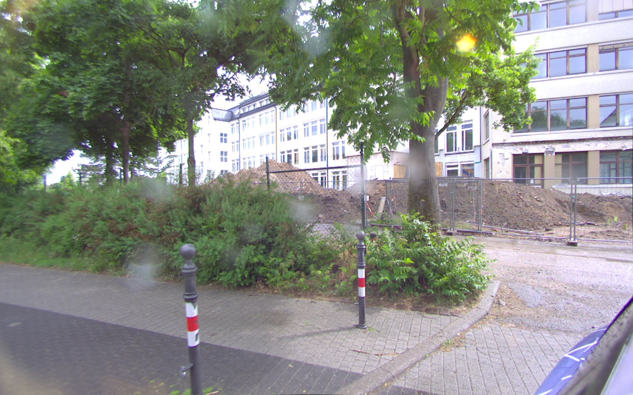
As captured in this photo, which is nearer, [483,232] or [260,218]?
[260,218]

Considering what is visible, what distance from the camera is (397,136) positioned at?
163 inches

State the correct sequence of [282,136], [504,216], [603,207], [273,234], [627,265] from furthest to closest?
[282,136] > [603,207] > [504,216] > [627,265] > [273,234]

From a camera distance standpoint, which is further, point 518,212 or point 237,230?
point 518,212

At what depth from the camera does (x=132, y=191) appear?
22.4 ft

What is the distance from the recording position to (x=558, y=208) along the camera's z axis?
52.9 feet

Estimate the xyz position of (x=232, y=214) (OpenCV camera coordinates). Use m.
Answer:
(-1.31, 0.33, 5.38)

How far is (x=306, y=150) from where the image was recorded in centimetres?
5375

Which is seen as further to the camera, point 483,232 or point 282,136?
point 282,136

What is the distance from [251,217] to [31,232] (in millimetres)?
6218

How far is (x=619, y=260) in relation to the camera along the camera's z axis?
7.64 m

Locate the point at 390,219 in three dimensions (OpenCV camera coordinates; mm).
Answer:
(1259, 401, 5242)

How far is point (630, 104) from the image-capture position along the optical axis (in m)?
28.7

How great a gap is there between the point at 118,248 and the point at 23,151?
536 centimetres

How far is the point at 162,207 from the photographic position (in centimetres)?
602

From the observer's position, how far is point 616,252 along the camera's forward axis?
8.42 m

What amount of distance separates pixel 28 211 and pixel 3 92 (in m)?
4.66

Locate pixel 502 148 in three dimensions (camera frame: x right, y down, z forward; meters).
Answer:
(15.90, -3.66, 27.29)

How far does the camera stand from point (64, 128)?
35.5 feet

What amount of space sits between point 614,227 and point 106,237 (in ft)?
58.2

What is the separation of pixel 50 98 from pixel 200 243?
6889 millimetres

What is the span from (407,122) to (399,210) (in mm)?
1316

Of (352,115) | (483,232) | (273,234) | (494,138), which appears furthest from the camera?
(494,138)
